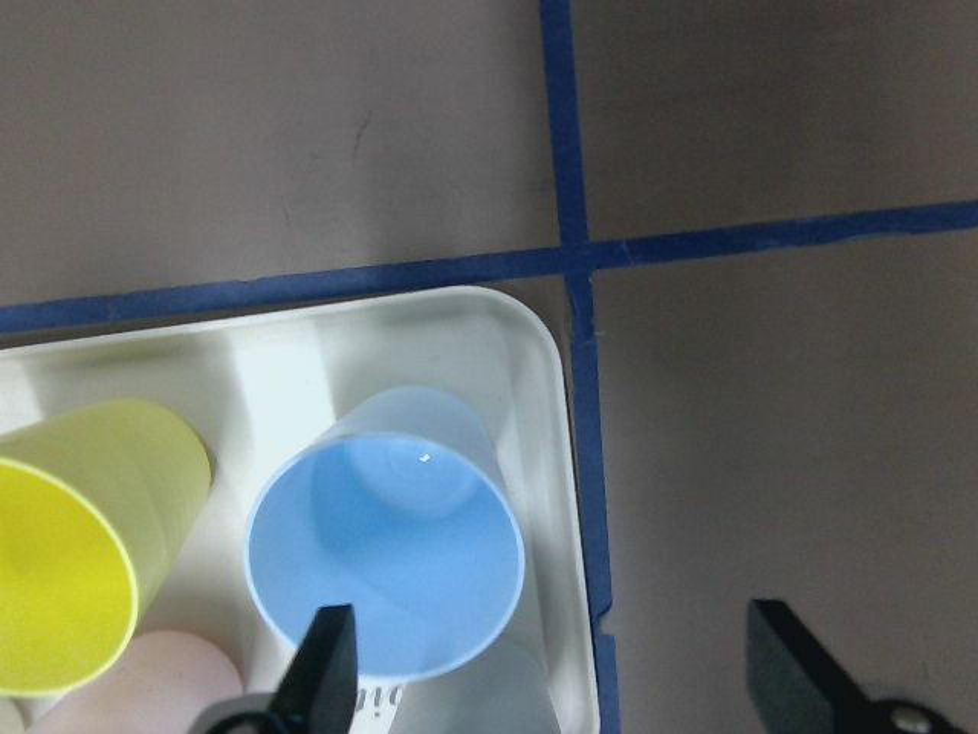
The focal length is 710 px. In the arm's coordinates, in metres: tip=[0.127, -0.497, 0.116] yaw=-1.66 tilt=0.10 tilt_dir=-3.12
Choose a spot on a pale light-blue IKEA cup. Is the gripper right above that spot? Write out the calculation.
Pale light-blue IKEA cup: pixel (388, 520)
Going straight down, the gripper lands at: (523, 454)
Offset right in the image ≈ -0.052 m
Offset up in the image ≈ -0.022 m
Image right, in the arm's axes = (cos(yaw), sin(yaw)) = (cos(-1.66), sin(-1.66)) = (-0.089, -0.996)
Image up, in the arm's axes = (-sin(yaw), cos(yaw)) = (0.996, -0.089)
Move = offset right × image right + offset up × image up = -0.052 × (-0.089, -0.996) + (-0.022) × (0.996, -0.089) = (-0.017, 0.054) m
Target = tip + move = (0.127, -0.497) + (-0.017, 0.054) = (0.110, -0.443) m
Length of the move = √((-0.017)² + 0.054²) = 0.057 m
Lined up (within 0.02 m)? 0.057 ≥ 0.02, so no
